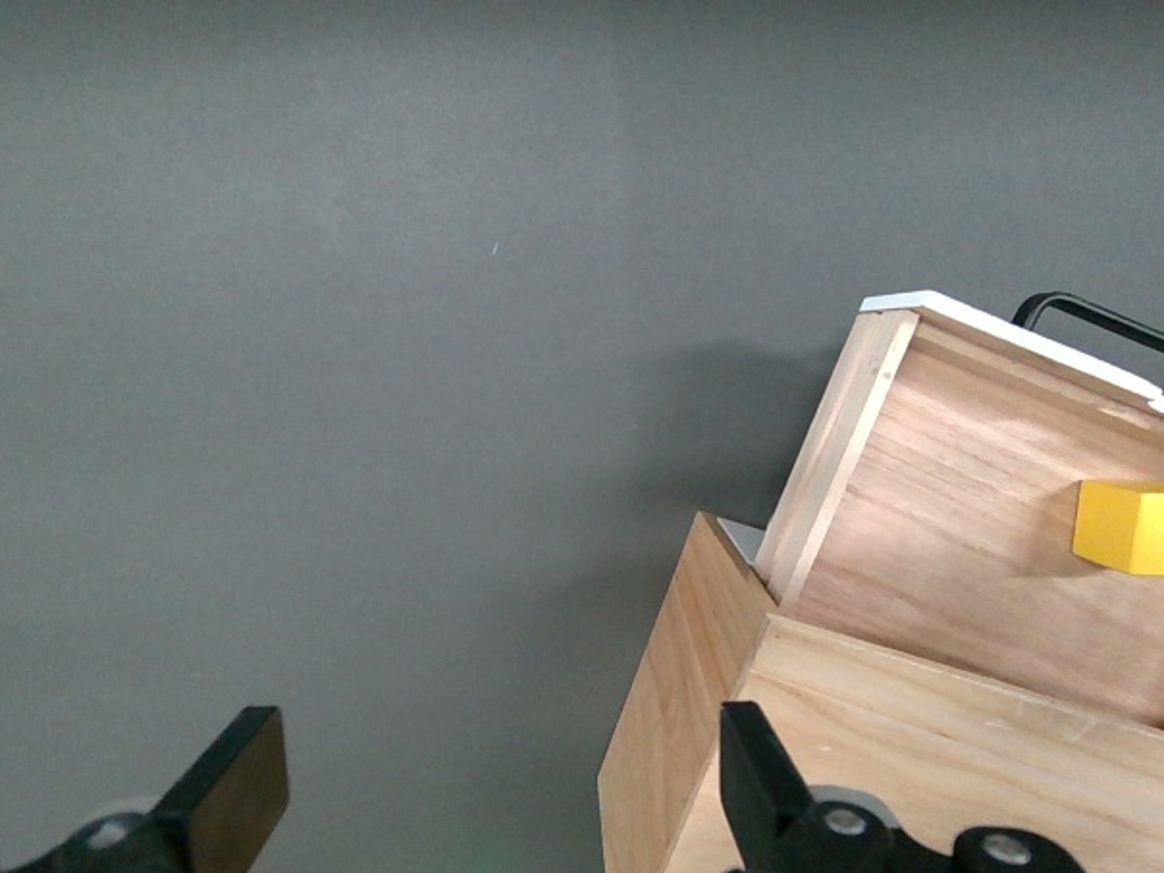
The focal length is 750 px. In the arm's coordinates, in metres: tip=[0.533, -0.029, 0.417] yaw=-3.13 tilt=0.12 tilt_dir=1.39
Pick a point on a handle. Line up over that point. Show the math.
Handle: at (1068, 303)
Where the gripper would land: (551, 439)
Error right in the image ≈ 0.304 m
Error up in the image ≈ 0.094 m
Image right, in the arm's axes = (cos(yaw), sin(yaw)) = (cos(-3.13), sin(-3.13)) = (-1.000, -0.012)
Image up, in the arm's axes = (-sin(yaw), cos(yaw)) = (0.012, -1.000)
Move = error right × image right + error up × image up = 0.304 × (-1.000, -0.012) + 0.094 × (0.012, -1.000) = (-0.303, -0.098) m
Goal = tip + move = (0.533, -0.029) + (-0.303, -0.098) = (0.230, -0.127) m
Length of the move = √((-0.303)² + (-0.098)²) = 0.318 m
Lined up before moving (within 0.02 m)? 0.318 ≥ 0.02, so no
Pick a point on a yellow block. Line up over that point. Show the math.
Yellow block: at (1118, 525)
Where the gripper would land: (551, 439)
Error right in the image ≈ 0.339 m
Error up in the image ≈ -0.034 m
Image right, in the arm's axes = (cos(yaw), sin(yaw)) = (cos(-3.13), sin(-3.13)) = (-1.000, -0.012)
Image up, in the arm's axes = (-sin(yaw), cos(yaw)) = (0.012, -1.000)
Move = error right × image right + error up × image up = 0.339 × (-1.000, -0.012) + (-0.034) × (0.012, -1.000) = (-0.339, 0.030) m
Goal = tip + move = (0.533, -0.029) + (-0.339, 0.030) = (0.194, 0.001) m
Length of the move = √((-0.339)² + 0.030²) = 0.340 m
Lined up before moving (within 0.02 m)? 0.340 ≥ 0.02, so no
